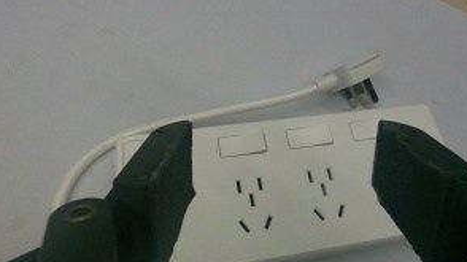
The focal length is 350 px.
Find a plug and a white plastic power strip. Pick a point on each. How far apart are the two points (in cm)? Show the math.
Plug: pixel (347, 81), depth ≈ 24.2 cm
White plastic power strip: pixel (283, 208), depth ≈ 19.9 cm
Difference across the image ≈ 9.3 cm
Depth difference = 24.2 - 19.9 = 4.3 cm
Straight-line distance = √(difference across the image² + depth difference²) = √(9.3² + 4.3²) = 10.2 cm
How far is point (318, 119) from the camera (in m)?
0.229
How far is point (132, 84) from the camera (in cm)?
26.1
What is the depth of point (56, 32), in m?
0.279
